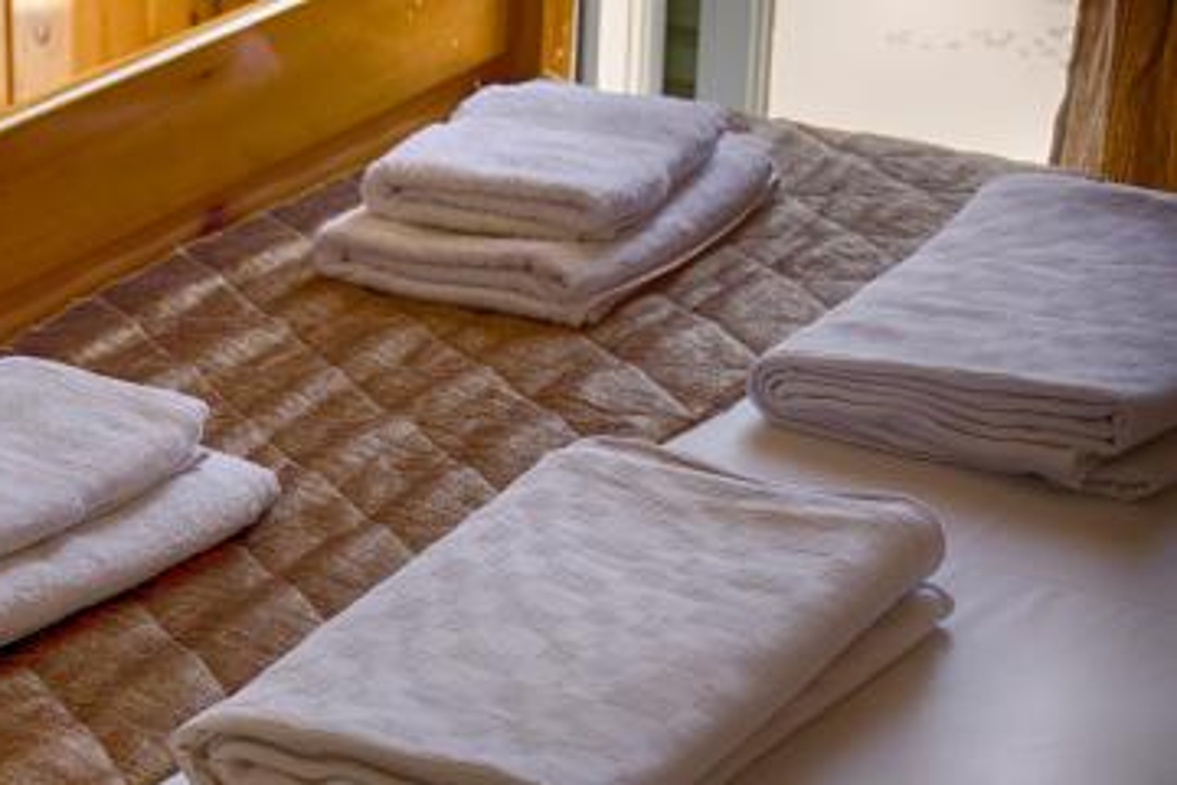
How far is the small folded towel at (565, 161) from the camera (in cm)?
247.3
